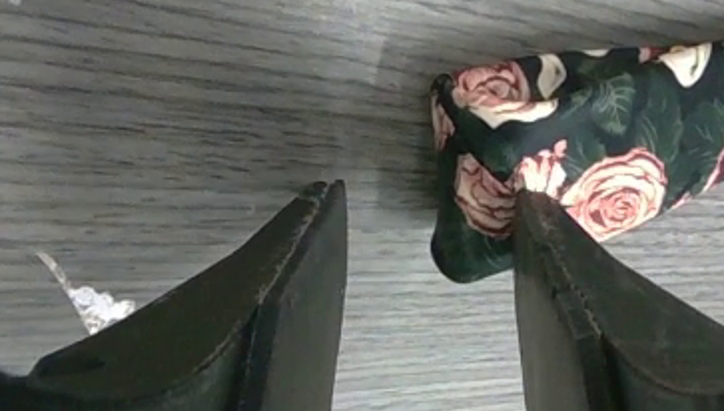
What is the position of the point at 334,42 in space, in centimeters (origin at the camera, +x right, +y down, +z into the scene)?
(-0.4, -2.7, 14.3)

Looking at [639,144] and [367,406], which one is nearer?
[639,144]

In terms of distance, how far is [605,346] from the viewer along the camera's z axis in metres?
0.081

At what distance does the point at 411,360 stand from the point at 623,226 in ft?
0.171

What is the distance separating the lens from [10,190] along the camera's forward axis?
0.132 meters

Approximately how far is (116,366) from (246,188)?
7.2 cm

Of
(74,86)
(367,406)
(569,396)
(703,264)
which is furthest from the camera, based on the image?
(703,264)

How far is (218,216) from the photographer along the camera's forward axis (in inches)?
5.86

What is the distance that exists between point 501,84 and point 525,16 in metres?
0.017

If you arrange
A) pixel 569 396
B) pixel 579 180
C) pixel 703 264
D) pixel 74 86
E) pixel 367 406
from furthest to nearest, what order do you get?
pixel 703 264 → pixel 367 406 → pixel 579 180 → pixel 74 86 → pixel 569 396

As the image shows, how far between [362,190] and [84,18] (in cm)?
5.8

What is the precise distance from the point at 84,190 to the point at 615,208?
9.4 cm

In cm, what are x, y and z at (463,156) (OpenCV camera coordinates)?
(1.8, -0.9, 14.9)

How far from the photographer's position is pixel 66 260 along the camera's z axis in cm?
14.1

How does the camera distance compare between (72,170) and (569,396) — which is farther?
(72,170)

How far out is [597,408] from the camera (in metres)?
0.073

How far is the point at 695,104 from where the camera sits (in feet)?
0.537

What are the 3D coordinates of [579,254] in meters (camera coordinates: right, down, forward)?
(0.028, 0.006, 0.110)

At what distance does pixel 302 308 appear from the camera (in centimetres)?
10.8

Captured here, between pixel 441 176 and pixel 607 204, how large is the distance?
0.032 metres

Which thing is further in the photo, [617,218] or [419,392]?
[419,392]

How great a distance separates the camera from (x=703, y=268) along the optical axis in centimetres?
21.7

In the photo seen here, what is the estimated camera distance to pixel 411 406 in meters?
0.191
